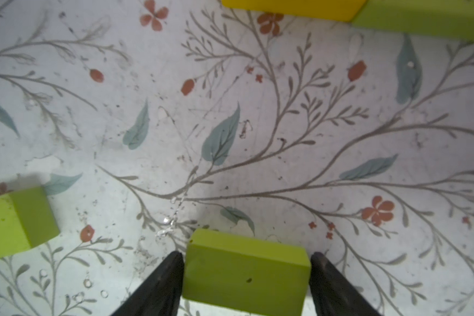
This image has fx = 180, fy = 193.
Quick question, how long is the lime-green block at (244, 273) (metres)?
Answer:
0.054 metres
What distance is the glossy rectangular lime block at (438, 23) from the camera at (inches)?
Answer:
2.9 inches
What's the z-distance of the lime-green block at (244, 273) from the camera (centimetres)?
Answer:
8.0 centimetres
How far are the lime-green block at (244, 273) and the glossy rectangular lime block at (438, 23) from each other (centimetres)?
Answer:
12.7 centimetres
